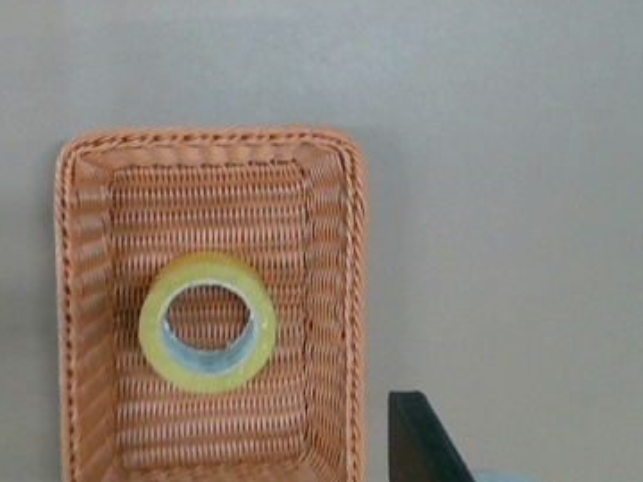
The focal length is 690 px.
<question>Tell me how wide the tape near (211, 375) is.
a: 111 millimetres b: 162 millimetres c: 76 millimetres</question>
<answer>a</answer>
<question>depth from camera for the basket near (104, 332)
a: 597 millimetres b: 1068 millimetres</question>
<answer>a</answer>
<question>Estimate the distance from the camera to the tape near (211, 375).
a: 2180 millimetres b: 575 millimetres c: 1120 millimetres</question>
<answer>b</answer>
